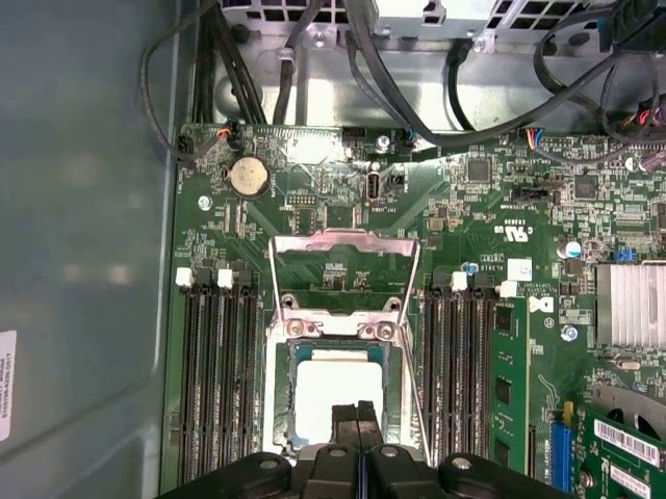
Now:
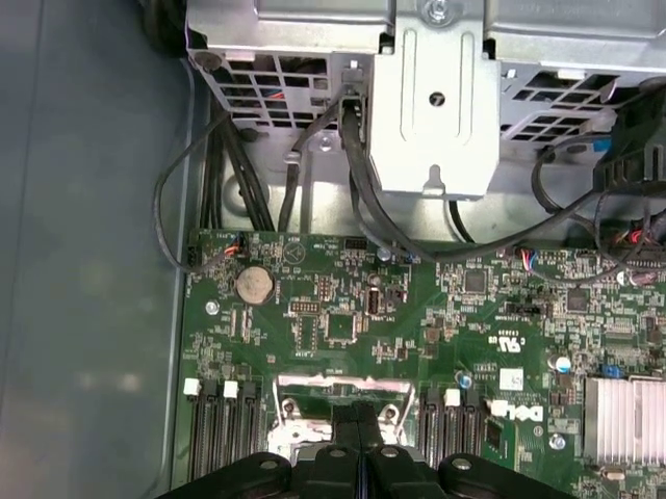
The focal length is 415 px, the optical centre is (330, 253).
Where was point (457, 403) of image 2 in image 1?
[464, 287]
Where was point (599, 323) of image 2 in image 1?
[609, 211]
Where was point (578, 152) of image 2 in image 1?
[580, 43]
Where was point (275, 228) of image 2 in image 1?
[269, 124]
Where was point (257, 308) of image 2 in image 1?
[252, 202]
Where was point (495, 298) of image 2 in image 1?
[500, 187]
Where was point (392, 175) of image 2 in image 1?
[390, 0]
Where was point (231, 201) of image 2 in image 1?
[223, 101]
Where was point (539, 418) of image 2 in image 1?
[550, 309]
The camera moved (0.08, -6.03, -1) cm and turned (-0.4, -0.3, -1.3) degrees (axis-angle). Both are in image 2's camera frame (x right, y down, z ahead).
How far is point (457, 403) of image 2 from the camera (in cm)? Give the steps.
In image 1: (464, 287)
Lens distortion: small
With the camera's turn undone = (464, 287) rotated by (0.4, 0.3, 1.3) degrees = (466, 287)
Parallax in y = 287 − 403 = -116 px
Pixels from centre = 287 − 253 = 34 px
Depth = (focal length × move down − pixels from centre × move ahead) / parallax = (415 × (-6.03) − 34 × (-1)) / (-116) = (-2502.45 − (-34)) / (-116) = -2468.45 / (-116) = 21.3 cm
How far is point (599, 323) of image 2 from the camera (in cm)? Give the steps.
In image 1: (609, 211)
Lens distortion: small
With the camera's turn undone = (609, 211) rotated by (0.4, 0.3, 1.3) degrees = (613, 214)
Parallax in y = 214 − 323 = -109 px
Pixels from centre = 214 − 253 = -39 px
Depth = (focal length × move down − pixels from centre × move ahead) / parallax = (415 × (-6.03) − (-39) × (-1)) / (-109) = (-2502.45 − 39) / (-109) = -2541.45 / (-109) = 23.3 cm
